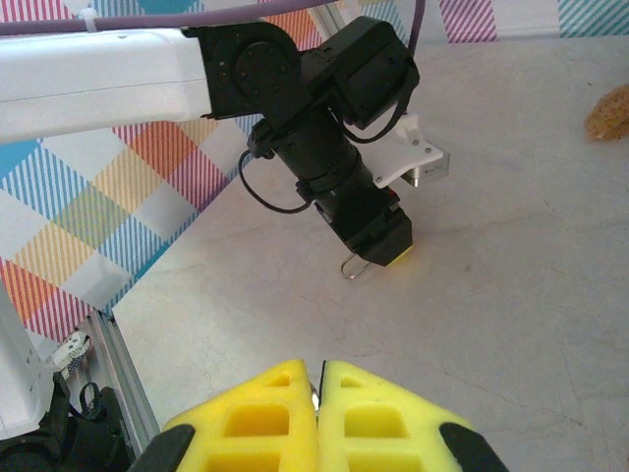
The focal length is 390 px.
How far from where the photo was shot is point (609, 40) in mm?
454

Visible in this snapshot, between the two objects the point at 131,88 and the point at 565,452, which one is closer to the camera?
the point at 131,88

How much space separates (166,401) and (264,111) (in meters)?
0.389

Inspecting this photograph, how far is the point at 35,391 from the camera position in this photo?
354mm

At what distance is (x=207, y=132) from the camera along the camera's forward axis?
28.62 inches

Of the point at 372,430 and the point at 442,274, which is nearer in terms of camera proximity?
the point at 372,430

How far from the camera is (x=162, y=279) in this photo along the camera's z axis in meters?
0.650

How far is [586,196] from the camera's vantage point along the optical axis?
35.6 centimetres

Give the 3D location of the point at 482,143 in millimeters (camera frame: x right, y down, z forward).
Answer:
(207, -114, 462)

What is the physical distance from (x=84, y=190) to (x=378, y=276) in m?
0.512

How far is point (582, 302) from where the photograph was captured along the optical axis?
30.5 centimetres

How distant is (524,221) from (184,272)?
491 mm

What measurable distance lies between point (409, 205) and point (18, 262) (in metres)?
0.612

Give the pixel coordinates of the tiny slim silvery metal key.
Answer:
(314, 397)

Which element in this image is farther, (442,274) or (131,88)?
(442,274)

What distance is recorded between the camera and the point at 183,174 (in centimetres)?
72.5

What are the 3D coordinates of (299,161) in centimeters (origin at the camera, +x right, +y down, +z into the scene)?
(-0.8, -6.0, 30.9)

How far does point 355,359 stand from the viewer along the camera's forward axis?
1.243 feet
